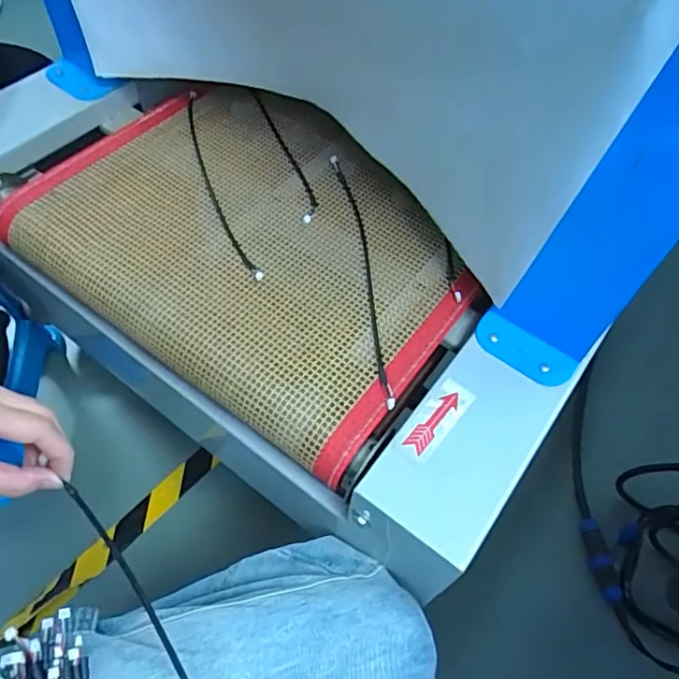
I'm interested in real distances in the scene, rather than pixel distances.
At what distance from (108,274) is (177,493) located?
59.1 centimetres

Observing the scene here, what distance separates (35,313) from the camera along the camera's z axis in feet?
3.258

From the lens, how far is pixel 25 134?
54.2cm

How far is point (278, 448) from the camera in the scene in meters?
0.442

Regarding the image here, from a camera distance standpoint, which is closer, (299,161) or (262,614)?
(262,614)

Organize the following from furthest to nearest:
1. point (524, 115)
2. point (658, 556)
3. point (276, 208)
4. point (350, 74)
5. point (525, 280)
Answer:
point (658, 556), point (276, 208), point (350, 74), point (525, 280), point (524, 115)

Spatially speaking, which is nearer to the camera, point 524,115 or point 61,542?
point 524,115

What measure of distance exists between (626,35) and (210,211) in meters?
0.353

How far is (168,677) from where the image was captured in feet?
1.180

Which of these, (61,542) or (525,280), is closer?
(525,280)

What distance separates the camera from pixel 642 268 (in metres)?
0.358

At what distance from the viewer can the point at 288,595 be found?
40.8cm

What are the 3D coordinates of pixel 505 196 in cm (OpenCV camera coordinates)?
(12.3, -10.6, 41.8)

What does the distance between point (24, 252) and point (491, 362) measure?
1.379 feet

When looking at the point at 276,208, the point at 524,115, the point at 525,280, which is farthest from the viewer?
the point at 276,208

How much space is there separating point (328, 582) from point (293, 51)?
439 millimetres

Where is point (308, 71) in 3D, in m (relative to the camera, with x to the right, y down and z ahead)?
(-0.028, -0.237, 0.499)

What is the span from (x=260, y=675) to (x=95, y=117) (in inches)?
21.40

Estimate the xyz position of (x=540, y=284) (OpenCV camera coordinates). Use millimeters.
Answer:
(144, -39, 404)

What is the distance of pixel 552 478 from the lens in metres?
1.028

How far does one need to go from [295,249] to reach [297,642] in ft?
1.025

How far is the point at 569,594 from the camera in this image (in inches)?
38.62

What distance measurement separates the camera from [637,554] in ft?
3.181
